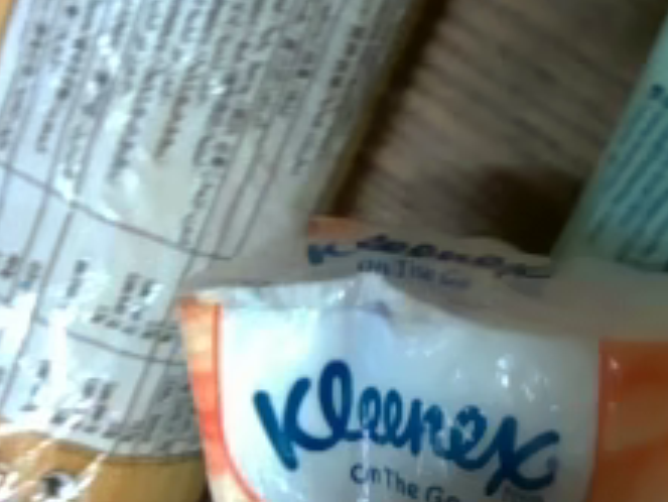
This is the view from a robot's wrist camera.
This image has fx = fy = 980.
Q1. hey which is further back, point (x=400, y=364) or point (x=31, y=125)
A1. point (x=31, y=125)

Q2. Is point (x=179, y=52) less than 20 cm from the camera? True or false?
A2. true

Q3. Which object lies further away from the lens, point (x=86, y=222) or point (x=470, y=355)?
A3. point (x=86, y=222)

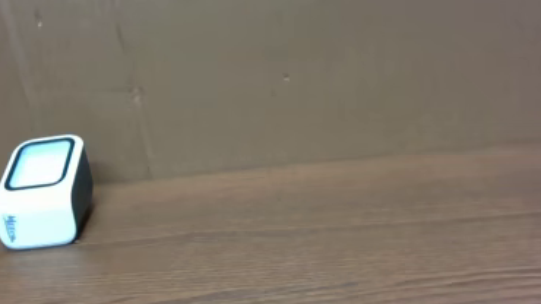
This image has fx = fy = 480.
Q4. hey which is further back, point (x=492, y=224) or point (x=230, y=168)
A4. point (x=230, y=168)

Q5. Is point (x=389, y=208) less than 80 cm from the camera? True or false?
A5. true

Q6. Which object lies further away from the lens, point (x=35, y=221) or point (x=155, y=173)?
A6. point (x=155, y=173)

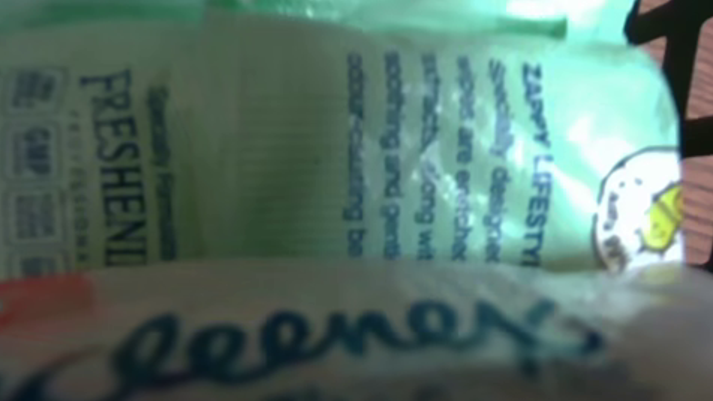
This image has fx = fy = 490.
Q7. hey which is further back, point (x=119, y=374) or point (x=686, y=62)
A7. point (x=686, y=62)

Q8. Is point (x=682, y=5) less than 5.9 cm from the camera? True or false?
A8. false

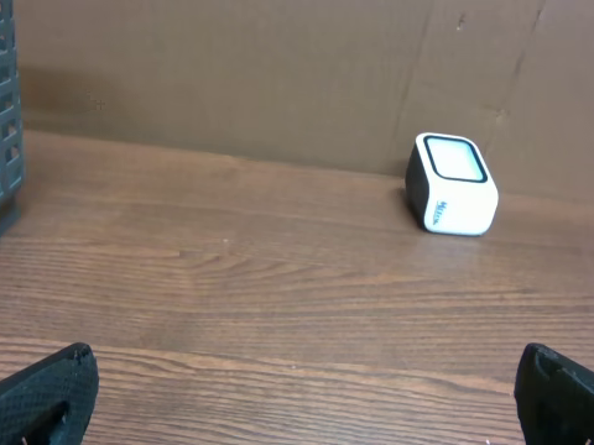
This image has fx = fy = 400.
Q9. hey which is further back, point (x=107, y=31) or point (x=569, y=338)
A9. point (x=107, y=31)

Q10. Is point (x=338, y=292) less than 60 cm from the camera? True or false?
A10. true

